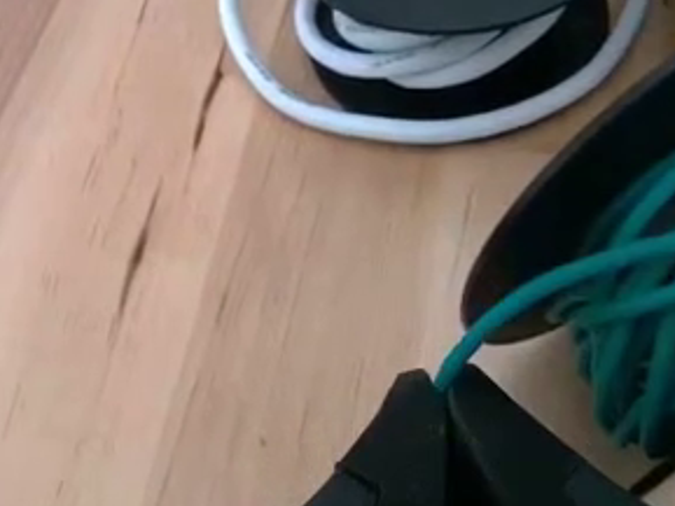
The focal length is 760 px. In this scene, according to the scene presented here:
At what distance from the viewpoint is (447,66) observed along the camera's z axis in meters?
0.146

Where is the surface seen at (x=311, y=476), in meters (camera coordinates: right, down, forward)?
(-0.004, 0.039, 0.130)

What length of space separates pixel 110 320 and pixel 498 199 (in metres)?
0.080

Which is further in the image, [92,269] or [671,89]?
[92,269]

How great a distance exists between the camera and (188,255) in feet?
0.504

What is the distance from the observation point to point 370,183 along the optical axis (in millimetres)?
156

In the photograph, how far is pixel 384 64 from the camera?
14.8 cm

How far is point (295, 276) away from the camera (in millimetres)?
148

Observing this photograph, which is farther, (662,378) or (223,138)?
(223,138)

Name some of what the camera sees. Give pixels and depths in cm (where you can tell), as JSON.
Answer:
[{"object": "black spool", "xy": [557, 232], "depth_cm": 10.2}, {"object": "teal cord", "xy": [456, 350]}]

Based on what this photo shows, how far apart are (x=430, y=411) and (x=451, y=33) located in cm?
7.2

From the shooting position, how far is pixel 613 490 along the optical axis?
66 mm

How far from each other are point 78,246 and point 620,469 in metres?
0.113

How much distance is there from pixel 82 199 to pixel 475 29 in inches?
3.50

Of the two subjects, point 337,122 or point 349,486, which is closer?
point 349,486

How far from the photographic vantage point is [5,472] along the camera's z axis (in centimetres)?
13.8

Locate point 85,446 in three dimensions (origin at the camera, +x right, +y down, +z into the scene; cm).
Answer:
(-4.5, 3.5, 13.8)

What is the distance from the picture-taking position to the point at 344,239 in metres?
0.151
